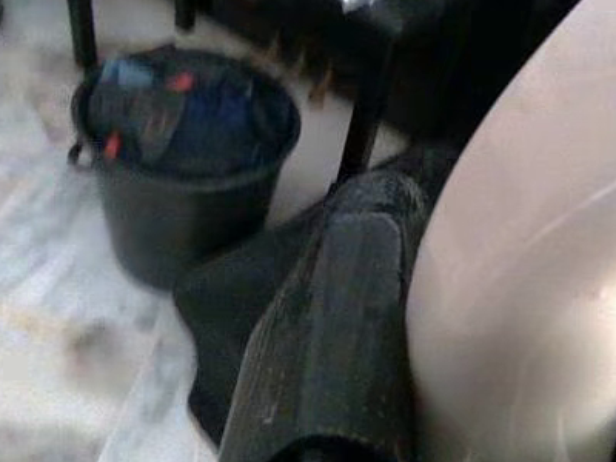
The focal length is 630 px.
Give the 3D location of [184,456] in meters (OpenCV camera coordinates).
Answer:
(-0.146, 0.270, 0.799)

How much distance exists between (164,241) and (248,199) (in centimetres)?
12.7

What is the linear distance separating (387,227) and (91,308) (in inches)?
35.53

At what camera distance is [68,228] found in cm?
98.9

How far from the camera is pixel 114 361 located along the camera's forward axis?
86.8 centimetres

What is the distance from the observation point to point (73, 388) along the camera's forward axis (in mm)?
839

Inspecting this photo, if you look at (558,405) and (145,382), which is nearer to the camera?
(558,405)

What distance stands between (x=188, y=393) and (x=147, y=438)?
0.070m

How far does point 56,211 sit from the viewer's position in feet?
3.303

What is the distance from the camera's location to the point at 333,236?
0.068 meters

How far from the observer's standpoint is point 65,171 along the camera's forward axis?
1058mm

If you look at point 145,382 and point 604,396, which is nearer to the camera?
point 604,396

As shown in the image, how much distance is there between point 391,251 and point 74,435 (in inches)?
32.59

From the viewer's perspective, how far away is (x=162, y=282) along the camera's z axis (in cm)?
91.3

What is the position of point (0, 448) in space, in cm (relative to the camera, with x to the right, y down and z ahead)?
(-35.0, 24.9, 78.7)

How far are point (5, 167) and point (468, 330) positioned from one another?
111.7 cm

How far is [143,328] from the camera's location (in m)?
0.901

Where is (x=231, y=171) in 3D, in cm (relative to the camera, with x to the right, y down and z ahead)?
(-9.3, -7.5, 79.0)

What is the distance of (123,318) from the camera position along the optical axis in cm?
90.7

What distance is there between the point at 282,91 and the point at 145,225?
0.252 metres
